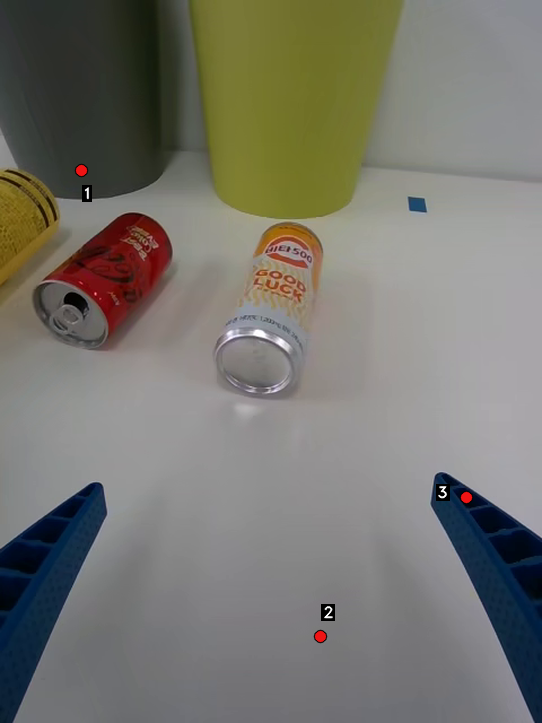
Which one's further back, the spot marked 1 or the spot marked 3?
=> The spot marked 1
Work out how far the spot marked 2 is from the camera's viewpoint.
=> 180 millimetres
